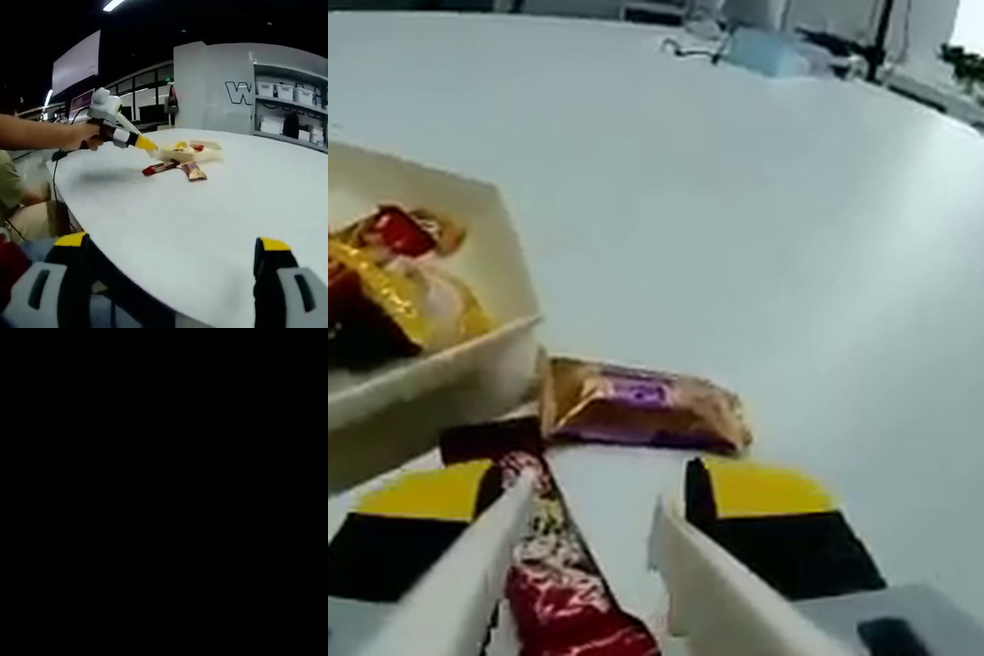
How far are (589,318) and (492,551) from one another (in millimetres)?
200

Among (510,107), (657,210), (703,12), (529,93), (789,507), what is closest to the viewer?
(789,507)

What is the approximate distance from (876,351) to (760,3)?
308.4 cm

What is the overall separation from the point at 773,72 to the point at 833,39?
0.55m

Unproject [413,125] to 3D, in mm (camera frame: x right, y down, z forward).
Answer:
(-199, -161, 418)

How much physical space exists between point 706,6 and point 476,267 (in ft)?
11.55

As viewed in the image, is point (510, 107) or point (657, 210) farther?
point (510, 107)

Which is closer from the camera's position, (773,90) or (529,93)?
(529,93)

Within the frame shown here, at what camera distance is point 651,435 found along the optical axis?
21.5cm

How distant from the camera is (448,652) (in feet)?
0.20

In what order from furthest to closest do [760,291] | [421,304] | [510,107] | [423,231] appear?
[510,107]
[760,291]
[423,231]
[421,304]

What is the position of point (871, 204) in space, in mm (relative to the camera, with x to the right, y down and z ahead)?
(217, -114, 535)

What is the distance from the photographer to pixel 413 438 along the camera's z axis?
0.623 feet

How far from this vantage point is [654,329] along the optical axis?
0.28 m

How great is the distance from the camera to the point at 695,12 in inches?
122.46

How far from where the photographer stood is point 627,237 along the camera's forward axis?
355 mm

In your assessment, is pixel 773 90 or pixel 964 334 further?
pixel 773 90

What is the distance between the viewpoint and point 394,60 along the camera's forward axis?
0.57 m

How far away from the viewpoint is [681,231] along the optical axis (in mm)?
379

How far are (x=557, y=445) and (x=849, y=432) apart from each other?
13.4cm

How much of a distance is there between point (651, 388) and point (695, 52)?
3.494 ft

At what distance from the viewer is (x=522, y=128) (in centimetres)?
47.3

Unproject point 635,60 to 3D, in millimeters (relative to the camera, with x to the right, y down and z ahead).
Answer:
(-28, -441, 880)
